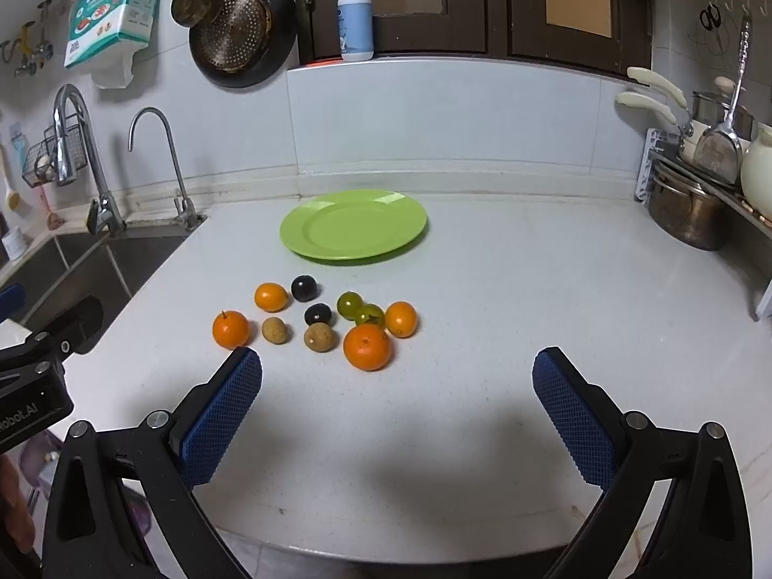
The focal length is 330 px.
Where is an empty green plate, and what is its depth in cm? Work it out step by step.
Position in the image: (353, 225)
Edges: (279, 233), (427, 219)
Size in pixels = √((427 − 279)² + (233 − 219)²) = 149 px
Real size ≈ 21.6 cm
Depth = focal length × real size ÷ size in pixels = 330 × 21.6 ÷ 149 = 47.8 cm
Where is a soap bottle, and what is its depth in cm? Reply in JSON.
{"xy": [355, 19], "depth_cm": 45.5}
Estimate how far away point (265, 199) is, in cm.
62.0
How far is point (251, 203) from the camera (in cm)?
60.6
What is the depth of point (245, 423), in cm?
22.4
